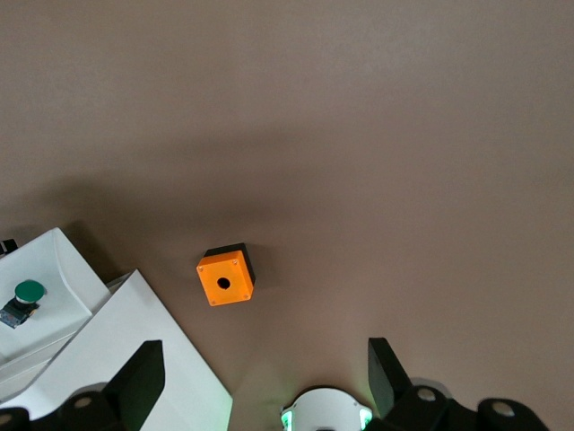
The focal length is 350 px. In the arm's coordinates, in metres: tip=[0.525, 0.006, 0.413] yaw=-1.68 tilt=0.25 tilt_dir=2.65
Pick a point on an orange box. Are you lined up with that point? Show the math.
Orange box: pixel (226, 274)
Where the gripper would land: (303, 165)
Gap right in the image: about -0.125 m
Gap up in the image: about -0.172 m
Image right, in the arm's axes = (cos(yaw), sin(yaw)) = (cos(-1.68), sin(-1.68)) = (-0.109, -0.994)
Image up, in the arm's axes = (-sin(yaw), cos(yaw)) = (0.994, -0.109)
Move = gap right * image right + gap up * image up = -0.125 * (-0.109, -0.994) + (-0.172) * (0.994, -0.109) = (-0.157, 0.143) m
Goal = tip + move = (0.525, 0.006) + (-0.157, 0.143) = (0.368, 0.149) m
Distance to move = sqrt((-0.157)^2 + 0.143^2) = 0.212 m
Lined up (within 0.02 m)? 0.212 >= 0.02, so no
